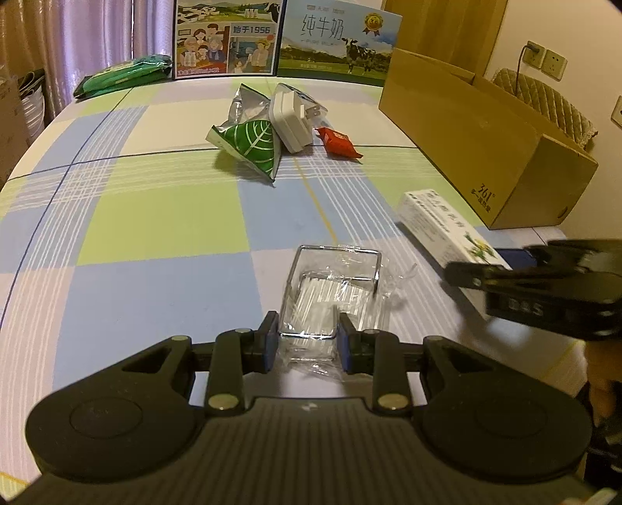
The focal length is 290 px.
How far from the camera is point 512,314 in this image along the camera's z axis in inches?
4.97

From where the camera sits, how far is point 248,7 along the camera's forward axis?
0.41m

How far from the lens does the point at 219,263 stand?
0.20m

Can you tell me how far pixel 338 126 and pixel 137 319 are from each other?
37.0cm

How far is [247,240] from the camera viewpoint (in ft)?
0.74

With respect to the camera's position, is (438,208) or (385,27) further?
(385,27)

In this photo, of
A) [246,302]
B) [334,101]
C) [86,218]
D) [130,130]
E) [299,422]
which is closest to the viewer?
[299,422]

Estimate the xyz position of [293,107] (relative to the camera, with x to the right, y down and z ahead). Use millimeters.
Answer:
(-18, -153, 287)

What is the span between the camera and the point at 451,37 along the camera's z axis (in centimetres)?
67.0

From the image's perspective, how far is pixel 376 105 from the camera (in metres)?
0.51

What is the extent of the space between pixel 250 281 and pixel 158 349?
0.12 metres

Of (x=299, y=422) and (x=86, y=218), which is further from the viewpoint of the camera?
(x=86, y=218)

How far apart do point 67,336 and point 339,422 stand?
18.9cm

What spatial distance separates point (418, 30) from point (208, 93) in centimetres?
65.7

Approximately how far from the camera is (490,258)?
193 millimetres

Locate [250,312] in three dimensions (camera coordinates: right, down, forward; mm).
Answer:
(-38, 41, 180)

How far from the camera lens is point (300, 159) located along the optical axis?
324 millimetres

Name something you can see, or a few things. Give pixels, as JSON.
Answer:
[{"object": "clear plastic-wrapped wire rack", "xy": [331, 295]}]
